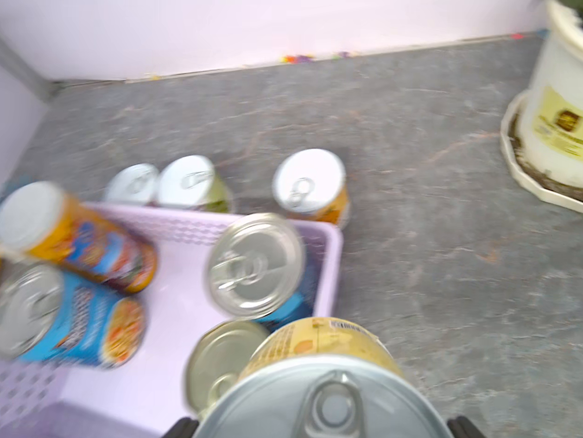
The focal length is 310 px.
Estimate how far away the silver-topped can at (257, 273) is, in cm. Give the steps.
Real span ~ 8.3 cm
Edge pixels: (209, 291), (307, 255)
Span in the image = sqrt((307 - 209)**2 + (291 - 255)**2) = 104 px
Distance = focal length * real span / span in the image = 310 * 8.3 / 104 = 24.7 cm
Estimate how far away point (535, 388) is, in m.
0.271
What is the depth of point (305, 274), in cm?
24.7
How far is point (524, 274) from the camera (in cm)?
30.7
